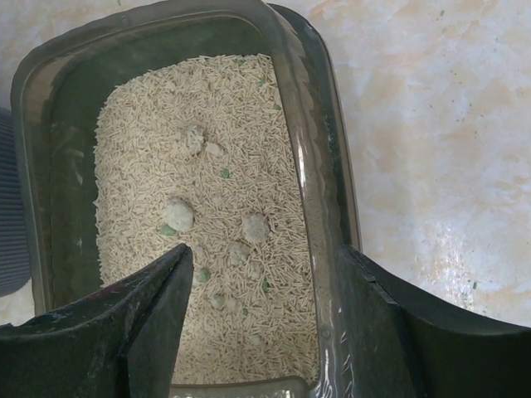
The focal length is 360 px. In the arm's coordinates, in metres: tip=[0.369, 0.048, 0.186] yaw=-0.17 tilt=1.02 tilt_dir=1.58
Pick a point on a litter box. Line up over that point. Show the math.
Litter box: pixel (60, 132)
Where the gripper would land: (302, 250)
Offset right in the picture ≈ -0.220 m
Offset up in the picture ≈ 0.101 m
Picture right, in the arm's axes = (cos(yaw), sin(yaw)) = (cos(-0.17), sin(-0.17)) = (0.986, -0.169)
Picture up, in the arm's axes = (-sin(yaw), cos(yaw)) = (0.169, 0.986)
Move = offset right × picture right + offset up × picture up = -0.220 × (0.986, -0.169) + 0.101 × (0.169, 0.986) = (-0.200, 0.137) m
New position = tip + move = (0.369, 0.048) + (-0.200, 0.137) = (0.169, 0.185) m
Length of the move = √((-0.200)² + 0.137²) = 0.242 m
Lined up to begin with (within 0.02 m)? 0.242 ≥ 0.02, so no
